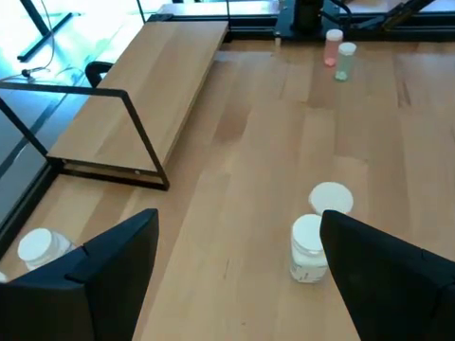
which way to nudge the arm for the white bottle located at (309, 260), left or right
Right.
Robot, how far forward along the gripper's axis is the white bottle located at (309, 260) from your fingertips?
0.156 meters.
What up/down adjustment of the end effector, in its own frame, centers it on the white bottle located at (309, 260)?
Down: 0.127 meters.
